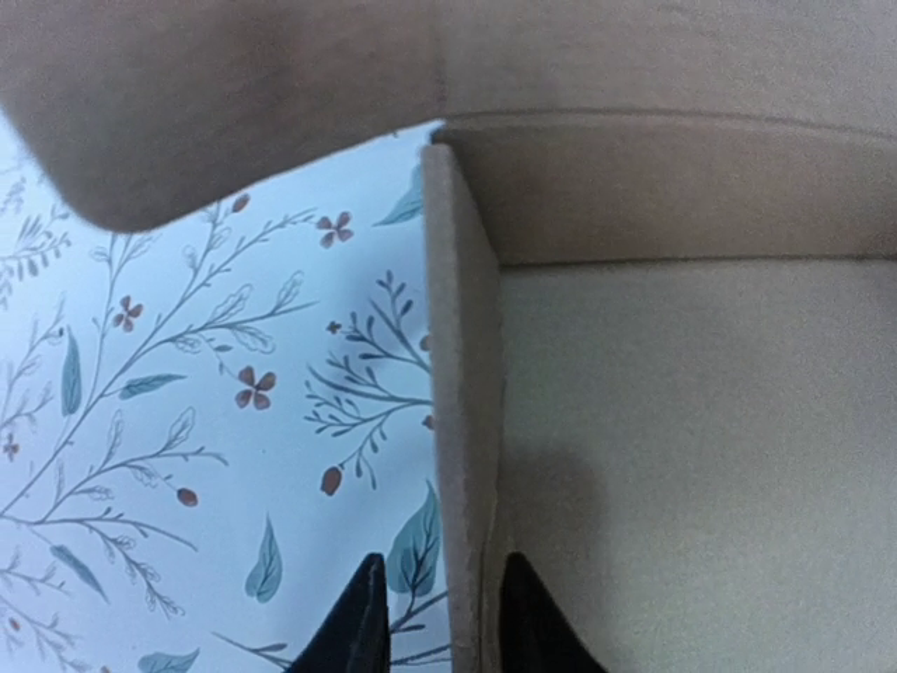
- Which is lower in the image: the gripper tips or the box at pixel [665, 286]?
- the gripper tips
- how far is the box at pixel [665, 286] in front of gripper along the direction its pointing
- ~5.9 cm
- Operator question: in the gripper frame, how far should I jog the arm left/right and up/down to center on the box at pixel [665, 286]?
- right: 6.3 cm, up: 4.4 cm
